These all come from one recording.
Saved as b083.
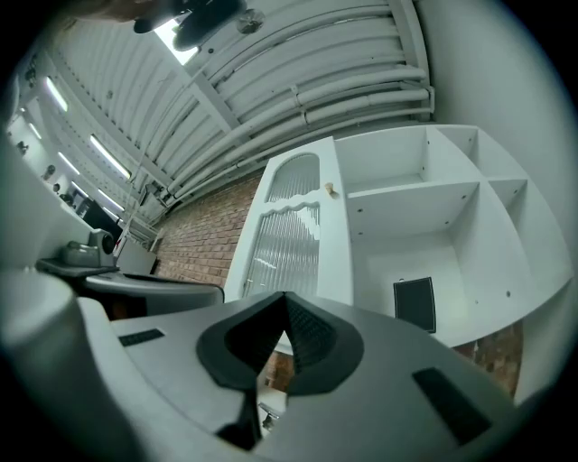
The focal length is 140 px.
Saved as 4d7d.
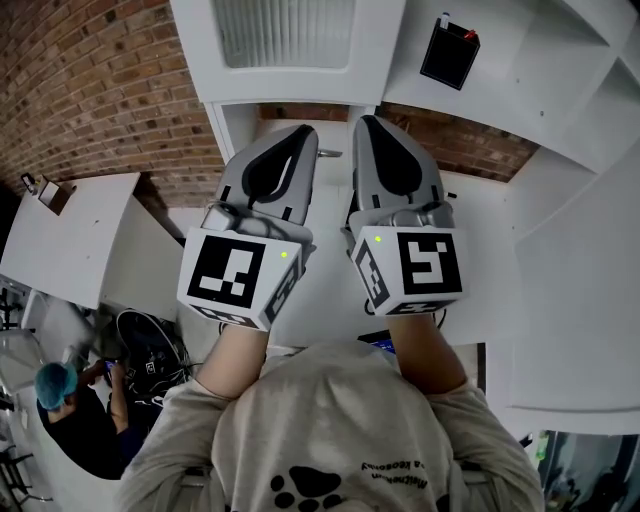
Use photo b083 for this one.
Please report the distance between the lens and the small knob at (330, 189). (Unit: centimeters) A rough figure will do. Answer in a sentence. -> The camera depth at the small knob at (330, 189) is 31 cm.
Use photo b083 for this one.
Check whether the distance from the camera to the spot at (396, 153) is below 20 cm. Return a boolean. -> false
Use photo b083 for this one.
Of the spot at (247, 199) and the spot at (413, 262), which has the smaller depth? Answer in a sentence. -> Between the spot at (247, 199) and the spot at (413, 262), the one more in the foreground is the spot at (413, 262).
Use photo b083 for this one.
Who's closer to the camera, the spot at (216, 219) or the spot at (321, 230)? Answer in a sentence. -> Of the spot at (216, 219) and the spot at (321, 230), nearest the camera position is the spot at (321, 230).
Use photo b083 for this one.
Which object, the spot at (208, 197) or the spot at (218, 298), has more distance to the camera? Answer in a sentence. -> Seen from the camera, of the spot at (208, 197) and the spot at (218, 298) the further one is the spot at (208, 197).
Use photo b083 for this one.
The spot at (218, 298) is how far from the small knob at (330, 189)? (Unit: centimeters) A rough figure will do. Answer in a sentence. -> The direct distance between the small knob at (330, 189) and the spot at (218, 298) works out to 30 cm.
